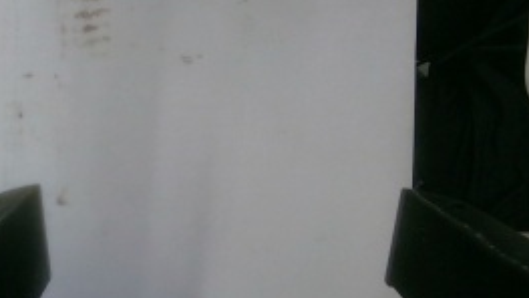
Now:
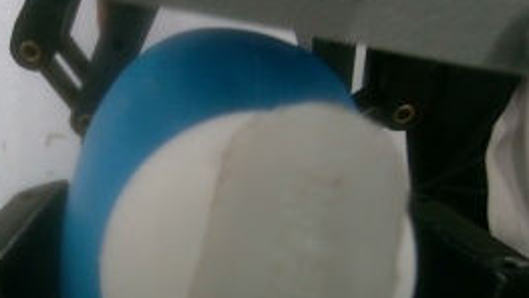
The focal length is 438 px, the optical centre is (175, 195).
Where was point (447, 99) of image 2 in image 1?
out of view
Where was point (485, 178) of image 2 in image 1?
[527, 35]
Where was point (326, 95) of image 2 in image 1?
moved
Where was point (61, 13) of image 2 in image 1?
moved
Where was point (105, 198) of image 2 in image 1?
moved
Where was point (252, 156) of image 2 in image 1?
moved
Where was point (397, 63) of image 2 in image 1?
out of view
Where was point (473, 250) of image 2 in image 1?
on the gripper
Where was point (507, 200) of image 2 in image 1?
out of view
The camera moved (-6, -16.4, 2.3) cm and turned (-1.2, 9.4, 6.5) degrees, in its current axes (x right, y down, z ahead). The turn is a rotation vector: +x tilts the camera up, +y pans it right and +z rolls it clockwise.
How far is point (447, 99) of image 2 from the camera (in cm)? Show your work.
Match in image 1: out of view, so can't triangulate
Depth by eye ~ 40.2 cm
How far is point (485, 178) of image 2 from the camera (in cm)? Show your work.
Match in image 1: (527, 35)
Lens distortion: small
Corrected for the turn = (527, 35) rotated by (1.2, -9.4, -6.5) degrees = (406, 10)
Shift in y = 10 - 178 = -168 px
Pixels from centre = 10 - 195 = -185 px
Depth = (focal length * move down - pixels from centre * move ahead) / shift = (438 * (-16.4) - (-185) * 2.3) / (-168) = (-7183.2 - (-425.5)) / (-168) = -6757.7 / (-168) = 40.2 cm
